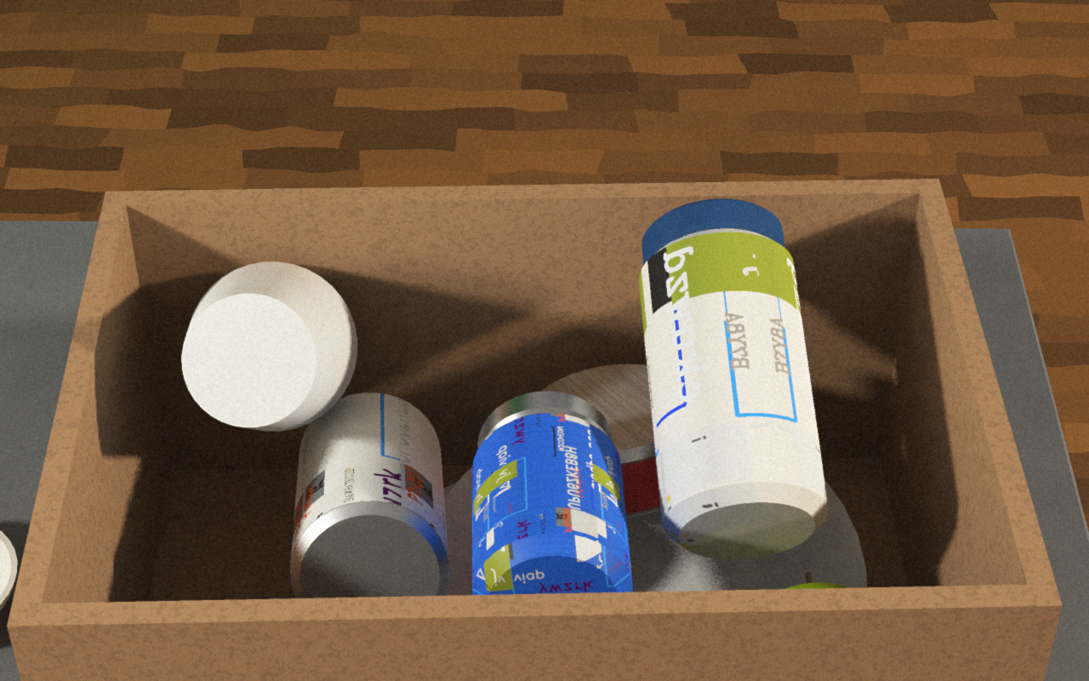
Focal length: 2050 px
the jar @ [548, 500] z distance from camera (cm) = 80
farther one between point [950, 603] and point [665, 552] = point [665, 552]
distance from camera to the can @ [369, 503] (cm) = 84
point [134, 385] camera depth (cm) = 94
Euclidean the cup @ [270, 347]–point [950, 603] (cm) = 29
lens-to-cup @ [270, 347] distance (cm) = 83
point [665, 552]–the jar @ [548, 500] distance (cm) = 16
